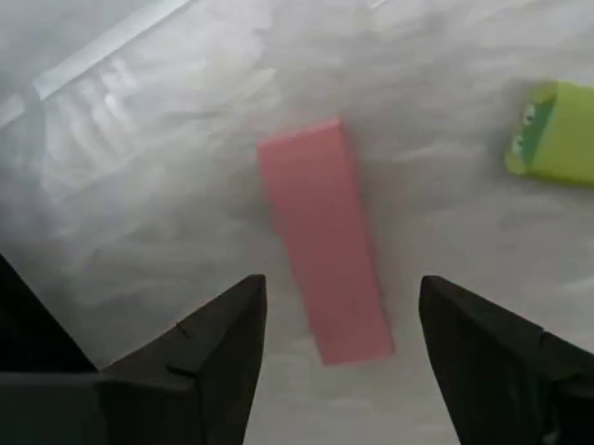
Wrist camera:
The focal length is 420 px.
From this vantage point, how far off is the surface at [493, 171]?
12.7 centimetres
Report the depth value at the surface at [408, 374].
15.6 centimetres
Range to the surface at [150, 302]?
14.9 centimetres
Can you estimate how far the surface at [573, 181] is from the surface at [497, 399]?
7.7 centimetres
